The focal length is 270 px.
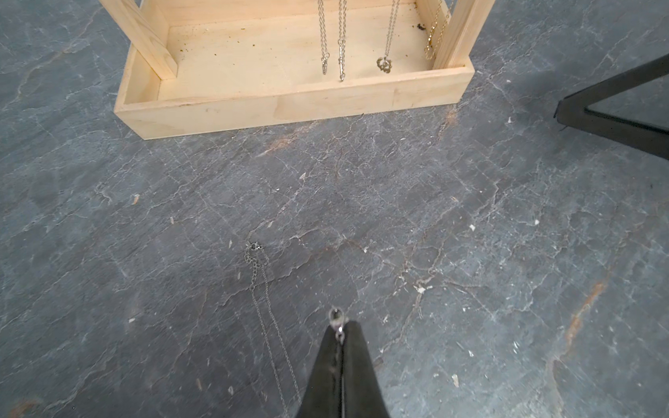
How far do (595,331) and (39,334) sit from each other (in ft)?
1.268

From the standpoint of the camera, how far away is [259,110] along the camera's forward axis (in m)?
0.229

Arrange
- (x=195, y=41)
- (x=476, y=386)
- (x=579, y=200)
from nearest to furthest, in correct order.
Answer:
1. (x=476, y=386)
2. (x=579, y=200)
3. (x=195, y=41)

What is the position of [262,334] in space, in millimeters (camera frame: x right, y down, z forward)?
(-50, 81, 192)

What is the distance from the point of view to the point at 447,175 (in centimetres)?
22.9

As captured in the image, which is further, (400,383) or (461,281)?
(461,281)

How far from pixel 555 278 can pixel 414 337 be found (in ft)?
0.378

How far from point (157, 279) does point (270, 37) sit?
249mm

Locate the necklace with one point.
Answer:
(335,315)

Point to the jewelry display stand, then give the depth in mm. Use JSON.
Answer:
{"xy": [283, 111], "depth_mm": 234}

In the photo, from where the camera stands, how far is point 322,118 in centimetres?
25.0

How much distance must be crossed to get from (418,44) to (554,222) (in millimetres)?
208

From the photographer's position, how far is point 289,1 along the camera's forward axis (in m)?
0.283

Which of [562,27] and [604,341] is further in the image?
[562,27]

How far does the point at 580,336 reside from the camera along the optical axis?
7.38 inches

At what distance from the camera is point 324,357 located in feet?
0.260

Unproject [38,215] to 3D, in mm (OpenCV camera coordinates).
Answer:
(-243, 4, 223)

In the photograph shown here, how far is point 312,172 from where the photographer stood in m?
0.233

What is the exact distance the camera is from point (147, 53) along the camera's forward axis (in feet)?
0.785
